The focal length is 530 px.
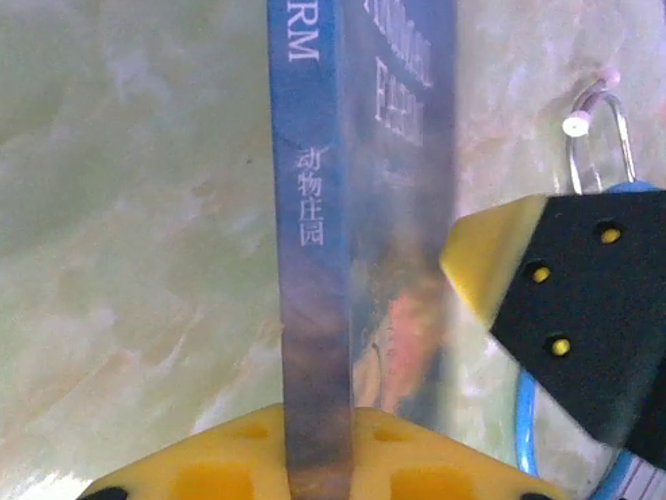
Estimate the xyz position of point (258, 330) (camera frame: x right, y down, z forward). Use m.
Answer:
(-0.024, 0.026, 0.170)

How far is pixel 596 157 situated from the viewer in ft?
1.017

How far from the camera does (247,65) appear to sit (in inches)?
6.21

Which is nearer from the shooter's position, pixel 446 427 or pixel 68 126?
pixel 68 126

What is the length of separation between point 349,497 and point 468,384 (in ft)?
0.640

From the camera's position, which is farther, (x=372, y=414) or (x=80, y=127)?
(x=80, y=127)

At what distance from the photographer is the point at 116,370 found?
0.141m

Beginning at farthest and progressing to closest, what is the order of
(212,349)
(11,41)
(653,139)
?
(653,139) > (212,349) > (11,41)

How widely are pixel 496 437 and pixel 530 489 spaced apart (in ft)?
0.732

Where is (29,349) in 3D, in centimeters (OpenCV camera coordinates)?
(-7.4, 2.4, 12.7)

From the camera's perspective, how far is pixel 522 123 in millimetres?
259

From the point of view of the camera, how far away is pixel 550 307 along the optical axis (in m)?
0.127

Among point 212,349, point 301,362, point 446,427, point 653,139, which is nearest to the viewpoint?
point 301,362

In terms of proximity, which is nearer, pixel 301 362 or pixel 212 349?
pixel 301 362

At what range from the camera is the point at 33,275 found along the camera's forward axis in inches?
4.94

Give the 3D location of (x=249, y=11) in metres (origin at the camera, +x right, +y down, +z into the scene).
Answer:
(-0.025, -0.072, 0.156)

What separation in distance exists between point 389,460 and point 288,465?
0.045 feet

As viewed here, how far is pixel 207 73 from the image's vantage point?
0.149 meters

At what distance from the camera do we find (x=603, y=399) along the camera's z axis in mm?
117

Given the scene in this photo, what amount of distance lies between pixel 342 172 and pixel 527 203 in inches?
3.30

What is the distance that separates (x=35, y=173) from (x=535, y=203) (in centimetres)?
12.2

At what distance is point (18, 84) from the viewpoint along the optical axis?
4.68 inches

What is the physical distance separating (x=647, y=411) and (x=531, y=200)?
0.176 ft
